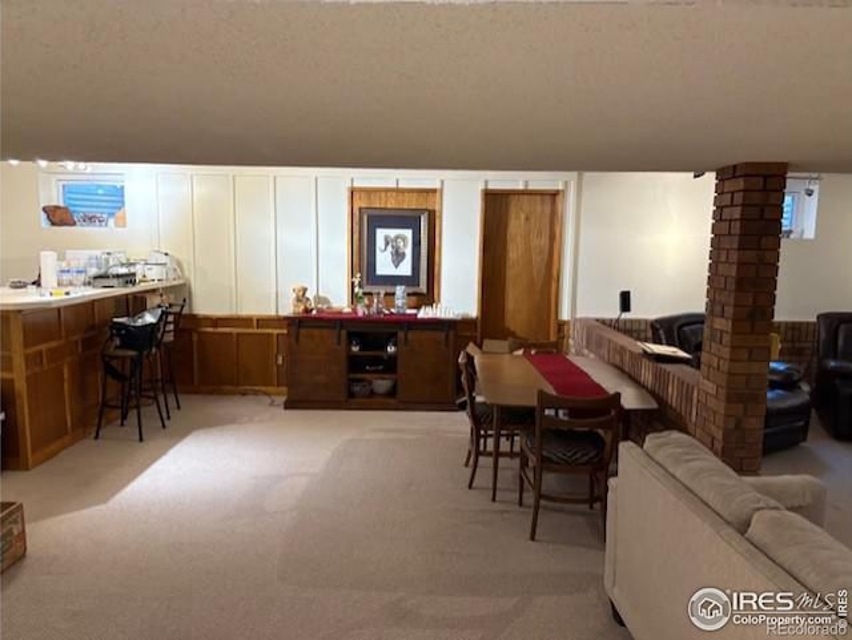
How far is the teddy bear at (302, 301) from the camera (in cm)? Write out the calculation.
Edge pixels: (302, 285), (302, 314)
True size ≈ 28.3 cm
Apparent size = 314 - 285 = 29 px
Focal length ≈ 560 px
Distance from the camera = focal length * true size / apparent size = 560 * 28.3 / 29 = 546.5 cm
